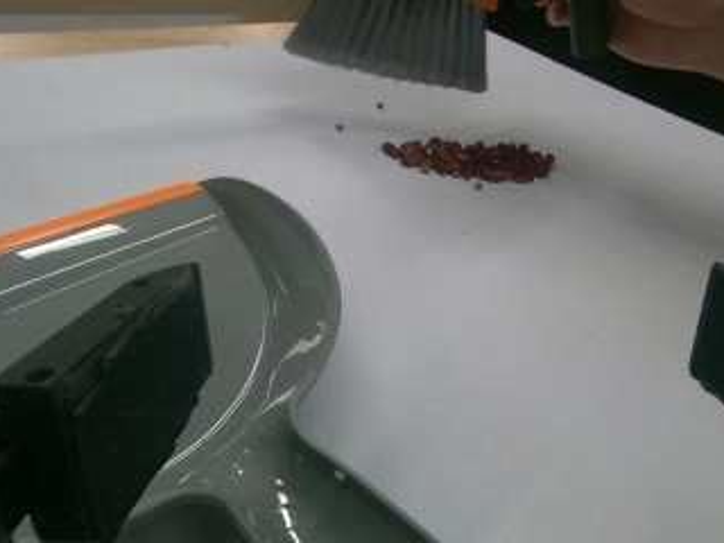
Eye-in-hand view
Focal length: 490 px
Operator: how far past the point at (616, 480) is the point at (356, 32), depth-wise
Use cm. Just the number.
Robot: 14.4
Operator: How far does the camera sit from the point at (528, 374) (cm)? Just the number.
Robot: 20.3
Operator: Ranking the point at (93, 356) and the point at (593, 419) by distance from the camera, which comes out farther?
Robot: point at (593, 419)
Operator: What is the Euclidean distance between the point at (125, 41) and the point at (593, 419) (cm)? Just the number.
Robot: 46.9
Operator: How long would a straight line from the point at (528, 374) to the point at (356, 32) be (cm)? Just the number.
Robot: 23.7
Operator: Between the point at (93, 356) and the point at (616, 480), how far is it (cm)? Just the number.
Robot: 17.7
Operator: How far is the point at (125, 41) from where the picture was taken (cm)? Just the number.
Robot: 44.2
Operator: Say the depth of the point at (514, 100). Use cm. Just the number.
Robot: 46.6
